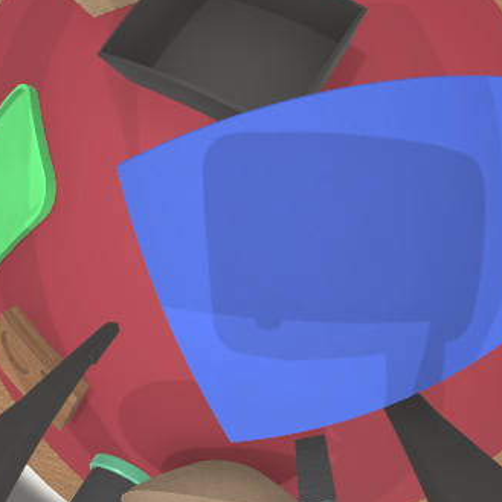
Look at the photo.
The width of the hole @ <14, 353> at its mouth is 4.9 cm.
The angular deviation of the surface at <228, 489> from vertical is 29 deg.
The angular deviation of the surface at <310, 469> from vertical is 0 deg.
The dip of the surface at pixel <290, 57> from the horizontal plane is 0 deg.
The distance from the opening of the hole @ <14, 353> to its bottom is 0.7 cm.
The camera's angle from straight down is 11 deg.
